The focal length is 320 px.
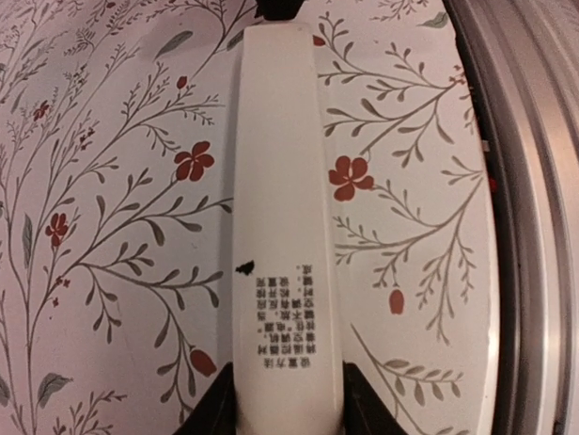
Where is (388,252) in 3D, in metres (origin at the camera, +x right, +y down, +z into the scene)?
(0.035, 0.012, 0.109)

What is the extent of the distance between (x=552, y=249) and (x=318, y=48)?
14.3 centimetres

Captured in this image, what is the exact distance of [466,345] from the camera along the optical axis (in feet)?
0.32

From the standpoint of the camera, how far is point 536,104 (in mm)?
126

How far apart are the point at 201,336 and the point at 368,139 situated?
0.322ft

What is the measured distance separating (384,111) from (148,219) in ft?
0.35

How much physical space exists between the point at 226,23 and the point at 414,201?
0.455 ft

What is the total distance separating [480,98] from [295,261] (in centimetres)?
12.7

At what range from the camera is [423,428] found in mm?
88

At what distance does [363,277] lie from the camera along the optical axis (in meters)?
0.11

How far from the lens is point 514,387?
9.3cm

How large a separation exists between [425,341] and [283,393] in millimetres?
54

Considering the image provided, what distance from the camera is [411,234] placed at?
11.1 cm

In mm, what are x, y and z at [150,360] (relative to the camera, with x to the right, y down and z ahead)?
(-50, 52, 101)

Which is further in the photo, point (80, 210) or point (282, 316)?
point (80, 210)

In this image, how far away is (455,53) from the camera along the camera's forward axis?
0.460 ft

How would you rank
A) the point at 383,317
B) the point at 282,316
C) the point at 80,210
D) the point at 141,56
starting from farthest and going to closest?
the point at 141,56, the point at 80,210, the point at 383,317, the point at 282,316

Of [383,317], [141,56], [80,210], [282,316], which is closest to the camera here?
[282,316]

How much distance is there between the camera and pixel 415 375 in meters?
0.09

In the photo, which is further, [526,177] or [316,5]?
[316,5]

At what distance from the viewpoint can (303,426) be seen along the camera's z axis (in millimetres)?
71

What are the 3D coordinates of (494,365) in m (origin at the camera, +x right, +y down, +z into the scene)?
(0.076, 0.055, 0.094)

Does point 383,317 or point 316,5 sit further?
point 316,5
